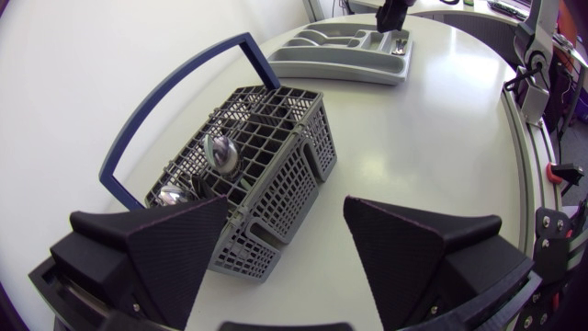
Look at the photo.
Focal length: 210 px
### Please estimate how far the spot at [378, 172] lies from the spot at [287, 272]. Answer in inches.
7.1

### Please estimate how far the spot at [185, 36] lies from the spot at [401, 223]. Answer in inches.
31.3

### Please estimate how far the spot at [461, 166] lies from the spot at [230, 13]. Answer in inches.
36.2

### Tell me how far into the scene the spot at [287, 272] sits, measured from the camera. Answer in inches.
8.8

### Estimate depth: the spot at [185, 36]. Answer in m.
0.599

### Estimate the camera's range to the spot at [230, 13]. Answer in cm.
71.9

